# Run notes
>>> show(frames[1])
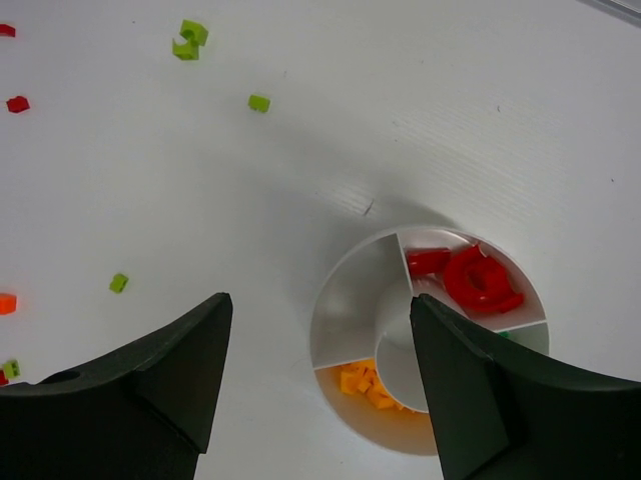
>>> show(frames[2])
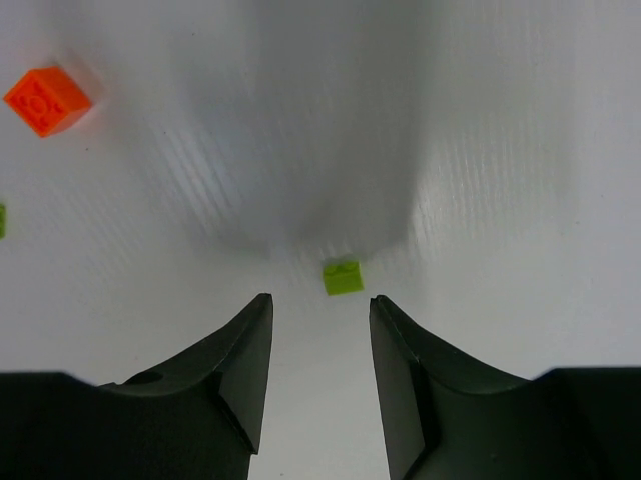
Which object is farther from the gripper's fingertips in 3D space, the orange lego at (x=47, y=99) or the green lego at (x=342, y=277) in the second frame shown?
The orange lego
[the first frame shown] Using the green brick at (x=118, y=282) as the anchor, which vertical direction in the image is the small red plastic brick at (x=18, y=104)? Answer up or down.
Up
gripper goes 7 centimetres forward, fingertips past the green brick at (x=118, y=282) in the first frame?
No
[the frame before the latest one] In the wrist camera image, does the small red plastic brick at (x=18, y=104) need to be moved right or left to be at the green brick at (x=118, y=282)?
Right
